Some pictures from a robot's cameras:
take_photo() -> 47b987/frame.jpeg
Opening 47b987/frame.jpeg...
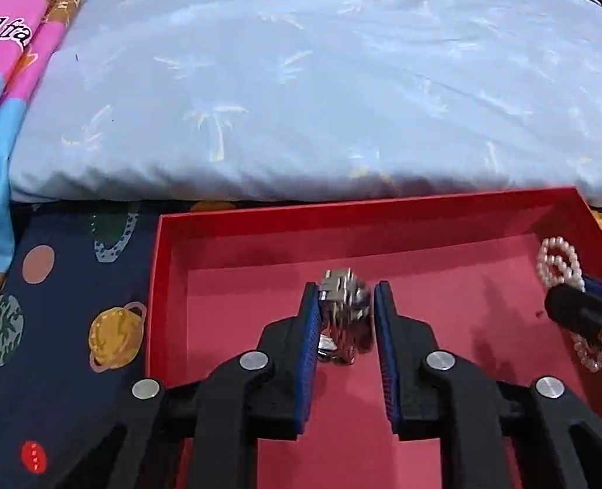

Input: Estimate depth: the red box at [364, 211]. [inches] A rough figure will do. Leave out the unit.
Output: 7
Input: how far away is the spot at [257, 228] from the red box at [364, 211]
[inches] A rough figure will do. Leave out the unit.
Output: 2
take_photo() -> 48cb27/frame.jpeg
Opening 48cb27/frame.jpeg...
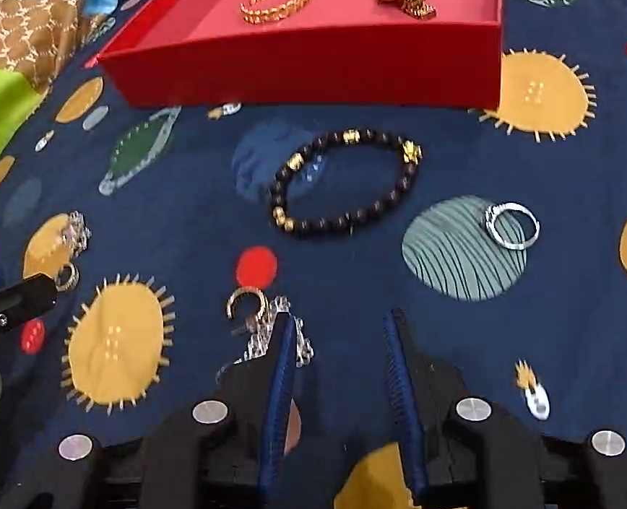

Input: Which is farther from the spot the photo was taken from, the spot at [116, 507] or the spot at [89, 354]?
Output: spot at [89, 354]
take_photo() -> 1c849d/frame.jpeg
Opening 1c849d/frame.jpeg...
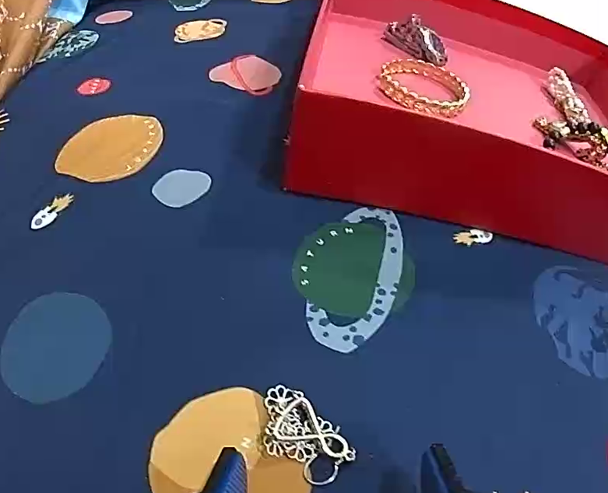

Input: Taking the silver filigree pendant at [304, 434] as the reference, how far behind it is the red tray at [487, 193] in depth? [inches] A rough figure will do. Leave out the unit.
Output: 2
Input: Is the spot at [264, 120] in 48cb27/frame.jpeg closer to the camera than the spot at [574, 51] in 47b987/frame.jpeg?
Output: Yes
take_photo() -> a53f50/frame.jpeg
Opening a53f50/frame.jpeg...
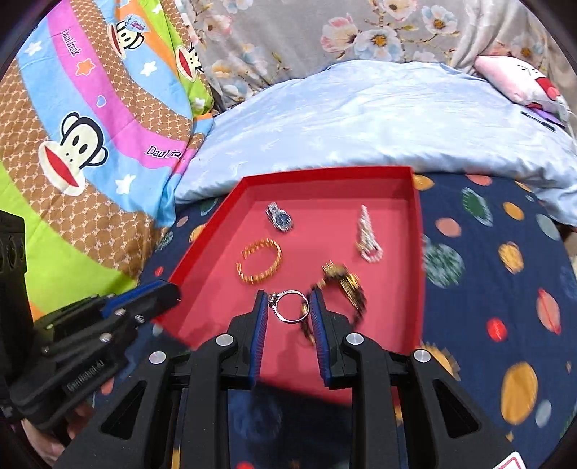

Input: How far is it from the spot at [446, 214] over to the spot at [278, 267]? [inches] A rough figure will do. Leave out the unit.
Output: 8
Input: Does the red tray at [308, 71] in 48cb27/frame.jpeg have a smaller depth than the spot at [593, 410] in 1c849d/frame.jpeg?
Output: No
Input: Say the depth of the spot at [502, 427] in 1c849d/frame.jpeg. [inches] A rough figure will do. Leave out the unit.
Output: 6
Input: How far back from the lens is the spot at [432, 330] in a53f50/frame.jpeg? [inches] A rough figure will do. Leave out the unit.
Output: 6
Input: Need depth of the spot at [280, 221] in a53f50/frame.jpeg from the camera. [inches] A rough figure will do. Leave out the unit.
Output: 11
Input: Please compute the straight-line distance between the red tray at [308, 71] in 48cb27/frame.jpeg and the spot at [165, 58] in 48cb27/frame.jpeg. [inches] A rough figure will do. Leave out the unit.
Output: 3
